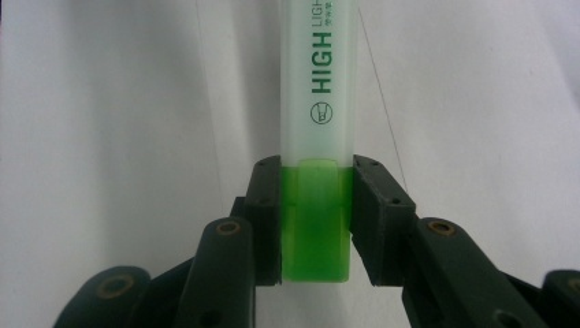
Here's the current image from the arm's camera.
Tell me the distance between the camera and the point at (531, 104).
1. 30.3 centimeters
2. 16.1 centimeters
2
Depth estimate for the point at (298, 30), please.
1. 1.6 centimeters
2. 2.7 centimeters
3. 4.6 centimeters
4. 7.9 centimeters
4
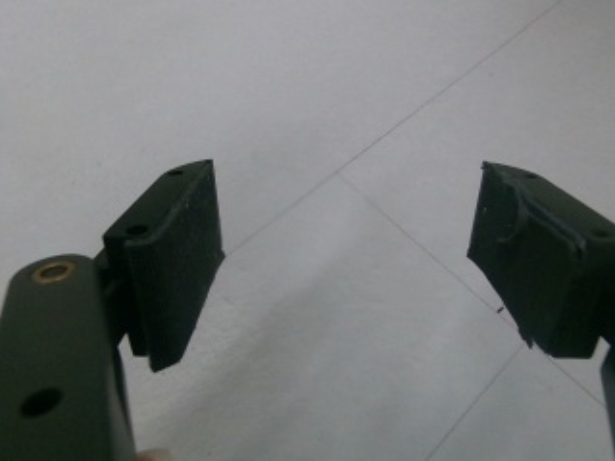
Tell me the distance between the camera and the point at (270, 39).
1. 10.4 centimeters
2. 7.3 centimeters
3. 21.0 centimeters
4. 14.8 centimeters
3
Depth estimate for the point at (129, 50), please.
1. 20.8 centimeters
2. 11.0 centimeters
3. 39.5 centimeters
1
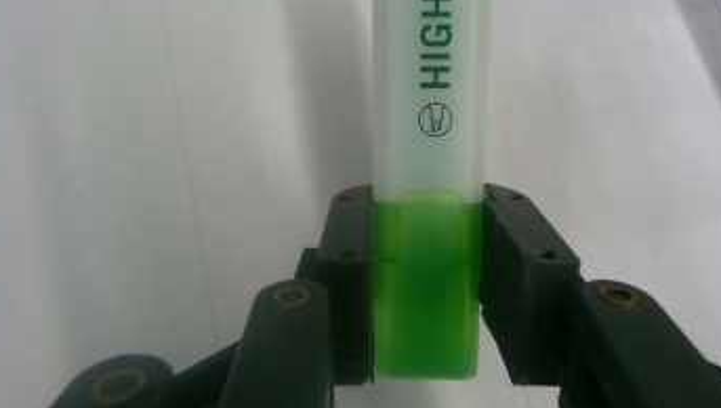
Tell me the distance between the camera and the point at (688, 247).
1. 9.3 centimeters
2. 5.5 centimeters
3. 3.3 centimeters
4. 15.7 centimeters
4
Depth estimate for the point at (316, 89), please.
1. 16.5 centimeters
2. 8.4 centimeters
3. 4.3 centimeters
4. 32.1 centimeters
1
